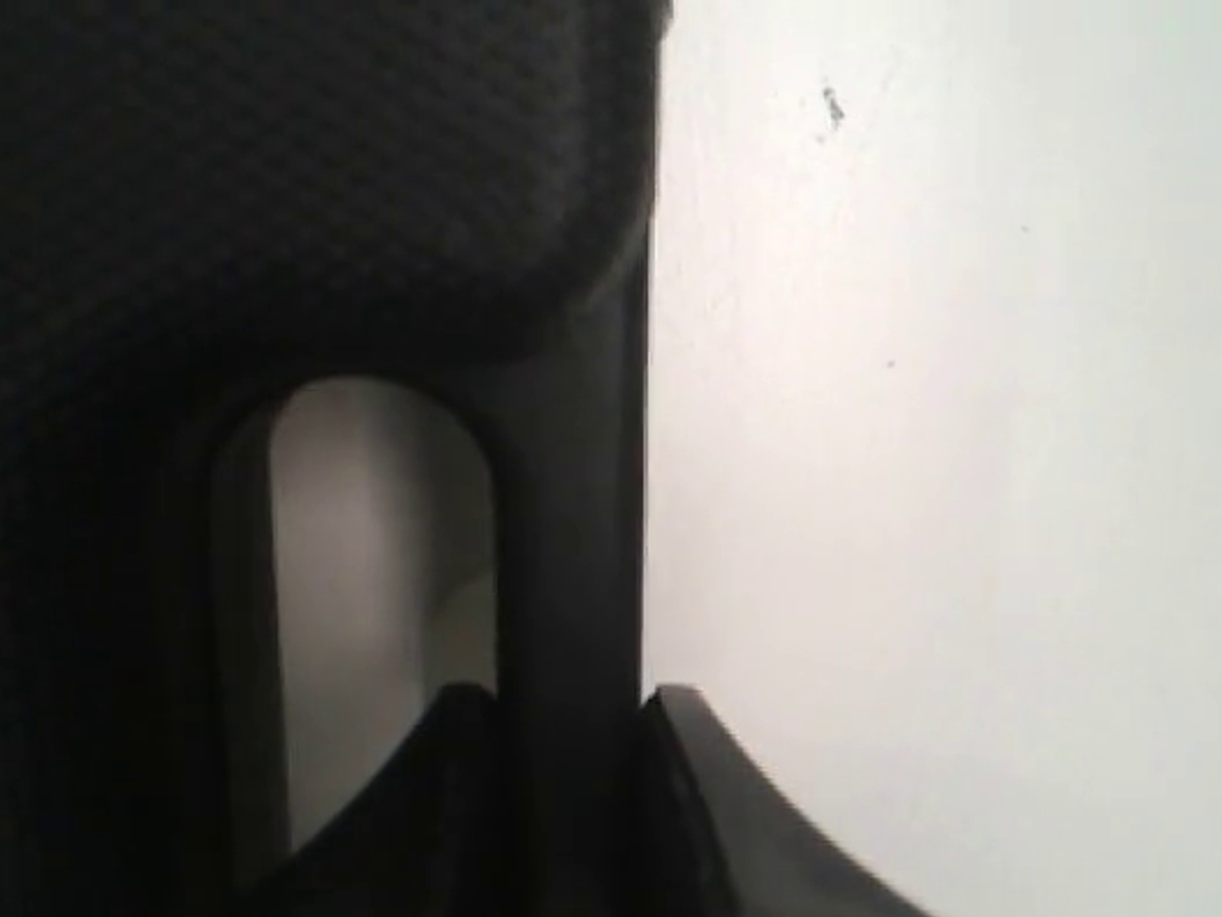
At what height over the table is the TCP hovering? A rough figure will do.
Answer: 3cm
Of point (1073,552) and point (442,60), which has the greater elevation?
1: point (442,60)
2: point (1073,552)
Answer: 1
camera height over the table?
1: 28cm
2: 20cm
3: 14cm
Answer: 3
